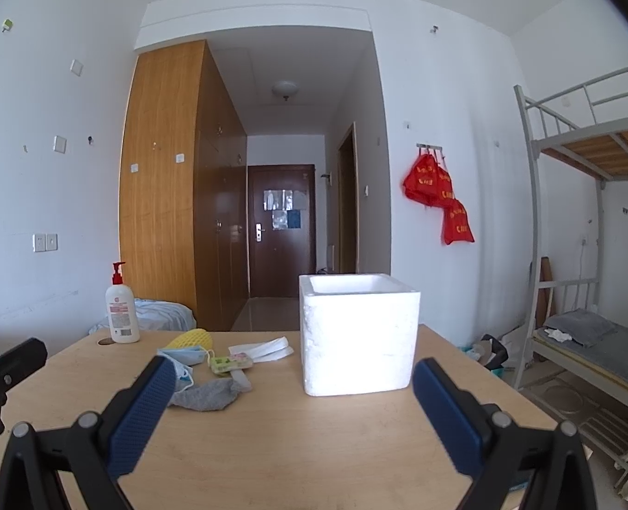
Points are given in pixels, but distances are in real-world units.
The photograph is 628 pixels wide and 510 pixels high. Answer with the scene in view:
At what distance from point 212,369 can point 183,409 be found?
4.58 inches

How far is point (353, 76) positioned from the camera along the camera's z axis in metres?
2.260

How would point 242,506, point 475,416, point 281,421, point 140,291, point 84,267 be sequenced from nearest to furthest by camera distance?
point 475,416 → point 242,506 → point 281,421 → point 84,267 → point 140,291

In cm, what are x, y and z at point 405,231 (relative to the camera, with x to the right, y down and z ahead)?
(57.4, -14.9, 170.8)

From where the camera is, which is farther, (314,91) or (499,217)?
(314,91)

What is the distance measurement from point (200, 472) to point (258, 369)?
0.857ft

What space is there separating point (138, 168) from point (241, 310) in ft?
7.495

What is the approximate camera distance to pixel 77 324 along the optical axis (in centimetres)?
111.2

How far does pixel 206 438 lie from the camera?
0.270 meters

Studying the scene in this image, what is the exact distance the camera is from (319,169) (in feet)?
13.705

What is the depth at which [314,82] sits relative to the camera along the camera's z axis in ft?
8.118

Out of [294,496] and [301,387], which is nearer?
[294,496]

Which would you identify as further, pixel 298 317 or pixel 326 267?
pixel 326 267

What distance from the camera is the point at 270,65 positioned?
6.925 feet

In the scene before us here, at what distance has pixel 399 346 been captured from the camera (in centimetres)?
38.7

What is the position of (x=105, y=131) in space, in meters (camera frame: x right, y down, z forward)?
(-1.319, -0.842, 1.341)

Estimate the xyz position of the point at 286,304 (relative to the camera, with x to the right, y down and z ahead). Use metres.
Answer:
(-0.370, 0.668, 3.786)

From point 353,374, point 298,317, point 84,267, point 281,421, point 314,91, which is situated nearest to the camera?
point 281,421

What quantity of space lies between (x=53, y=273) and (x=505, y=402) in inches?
67.31

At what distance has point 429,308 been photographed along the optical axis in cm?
176.8

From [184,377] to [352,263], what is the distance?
2.810 m

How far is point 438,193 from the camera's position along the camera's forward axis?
158.6 centimetres

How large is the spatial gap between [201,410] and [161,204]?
166.3cm
